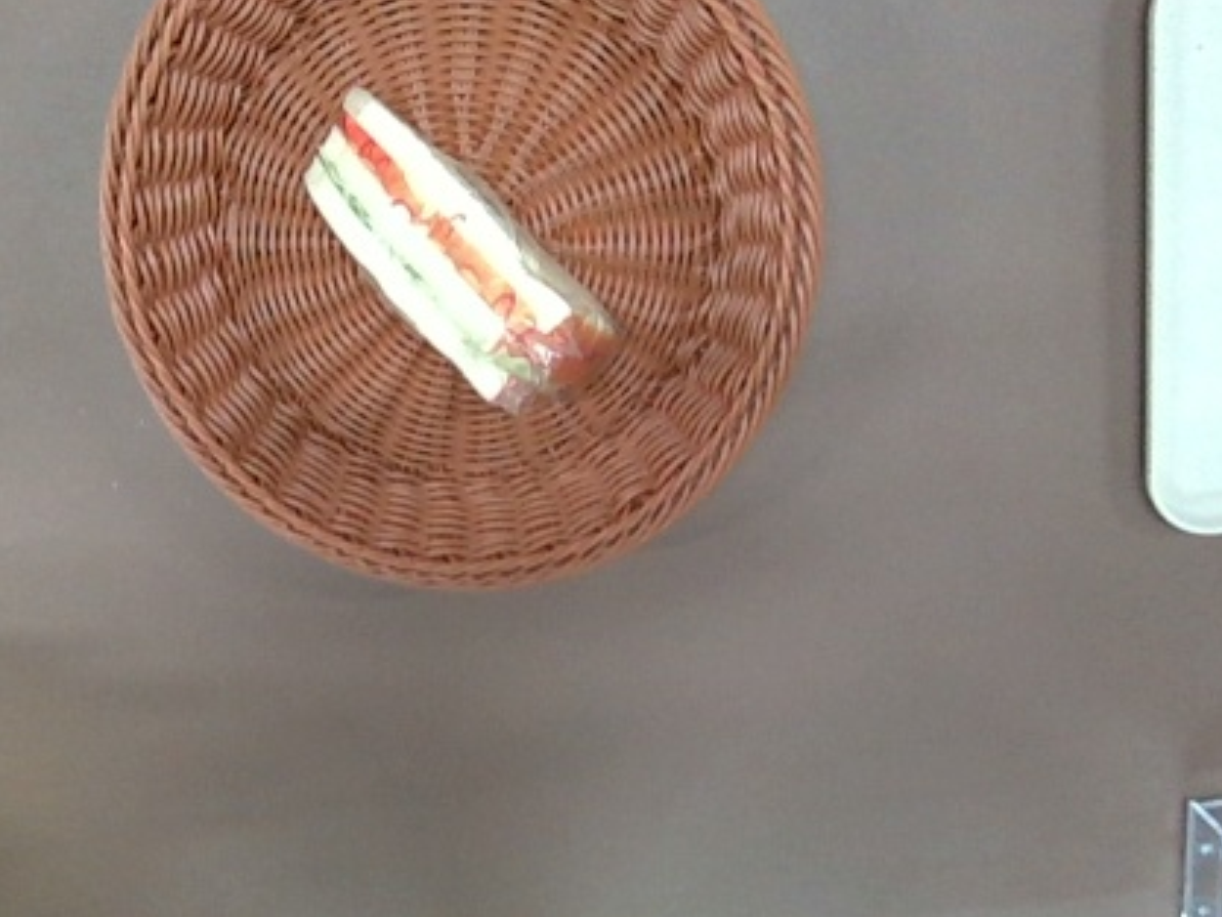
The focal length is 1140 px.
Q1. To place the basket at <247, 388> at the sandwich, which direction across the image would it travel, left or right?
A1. right

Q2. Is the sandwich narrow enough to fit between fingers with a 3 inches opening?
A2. yes

